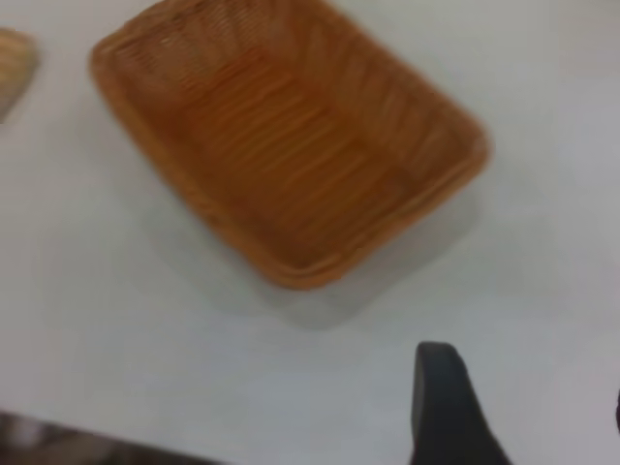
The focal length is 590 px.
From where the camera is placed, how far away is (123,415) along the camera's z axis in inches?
17.76

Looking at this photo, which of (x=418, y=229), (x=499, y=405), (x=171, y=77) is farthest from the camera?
(x=171, y=77)

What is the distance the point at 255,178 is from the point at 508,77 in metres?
0.26

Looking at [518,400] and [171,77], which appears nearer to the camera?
[518,400]

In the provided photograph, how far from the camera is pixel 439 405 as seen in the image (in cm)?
9.8

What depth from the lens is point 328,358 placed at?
45.1 centimetres

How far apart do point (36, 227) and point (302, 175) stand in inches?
9.55

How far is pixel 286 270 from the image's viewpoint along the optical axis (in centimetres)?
39.3

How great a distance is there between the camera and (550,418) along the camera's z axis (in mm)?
415

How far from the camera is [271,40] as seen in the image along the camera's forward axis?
0.57 metres

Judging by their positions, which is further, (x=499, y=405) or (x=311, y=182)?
(x=311, y=182)

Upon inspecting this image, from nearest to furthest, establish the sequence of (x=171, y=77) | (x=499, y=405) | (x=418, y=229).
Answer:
(x=499, y=405) < (x=418, y=229) < (x=171, y=77)

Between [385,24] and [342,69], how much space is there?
0.12 meters

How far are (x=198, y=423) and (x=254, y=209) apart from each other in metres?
0.18

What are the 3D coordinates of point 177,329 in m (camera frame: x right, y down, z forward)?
(-0.102, 0.075, 0.475)

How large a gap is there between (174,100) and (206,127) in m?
0.04

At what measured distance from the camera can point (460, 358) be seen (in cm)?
44.1

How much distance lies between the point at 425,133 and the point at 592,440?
25.2 cm

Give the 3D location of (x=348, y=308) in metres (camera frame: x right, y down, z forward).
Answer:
(0.034, 0.057, 0.467)

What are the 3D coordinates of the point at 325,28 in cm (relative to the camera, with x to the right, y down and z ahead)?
(1.7, -17.8, 50.5)

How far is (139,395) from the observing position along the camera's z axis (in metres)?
0.46

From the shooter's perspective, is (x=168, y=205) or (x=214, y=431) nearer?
(x=214, y=431)

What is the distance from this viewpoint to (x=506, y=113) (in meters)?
0.54
